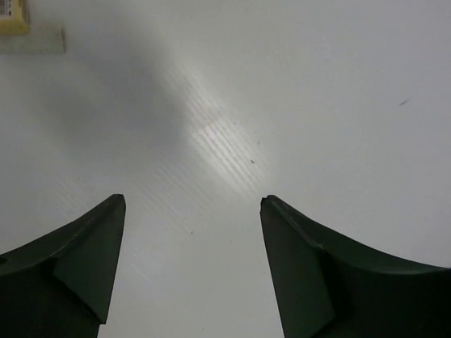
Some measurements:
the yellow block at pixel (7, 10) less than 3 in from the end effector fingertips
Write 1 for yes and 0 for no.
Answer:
0
